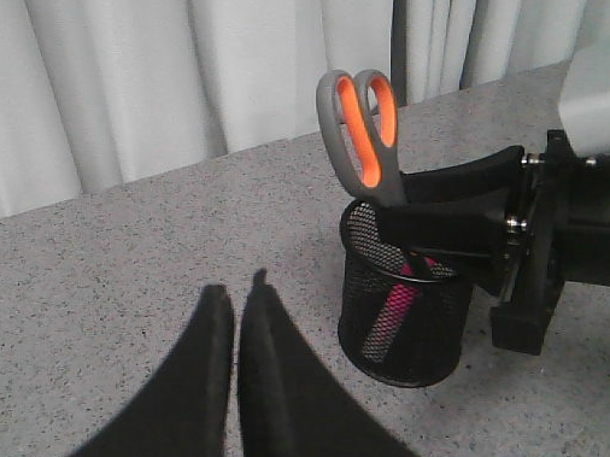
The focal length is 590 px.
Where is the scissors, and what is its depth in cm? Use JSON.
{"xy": [342, 94], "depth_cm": 31.3}
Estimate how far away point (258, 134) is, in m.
0.63
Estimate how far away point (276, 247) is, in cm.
49.9
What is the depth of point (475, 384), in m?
0.38
